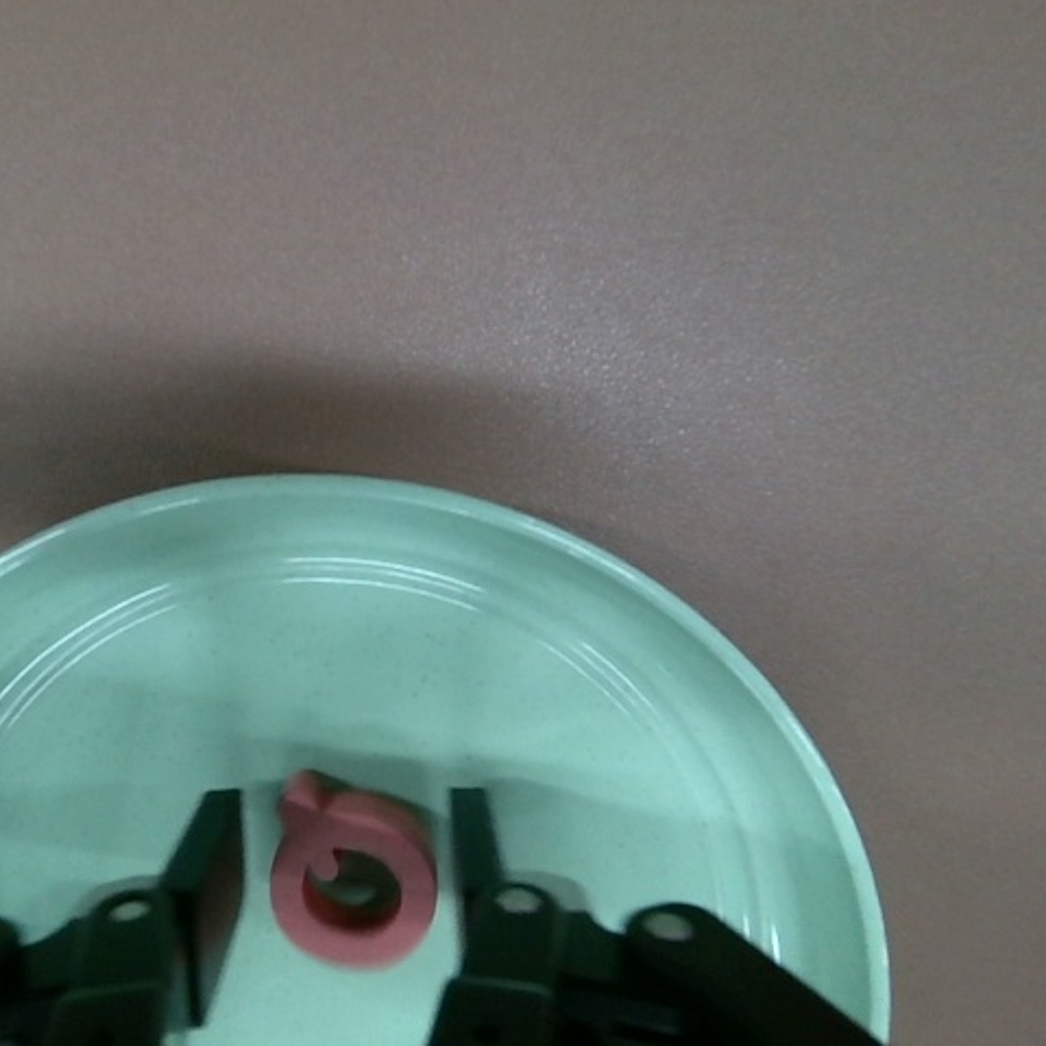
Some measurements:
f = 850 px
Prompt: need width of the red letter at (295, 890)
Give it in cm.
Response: 2.9 centimetres

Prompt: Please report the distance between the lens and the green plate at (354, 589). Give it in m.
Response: 0.156 metres

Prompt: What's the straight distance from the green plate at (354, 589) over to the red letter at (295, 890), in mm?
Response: 54 millimetres

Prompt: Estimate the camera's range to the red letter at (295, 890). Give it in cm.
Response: 14.6 centimetres

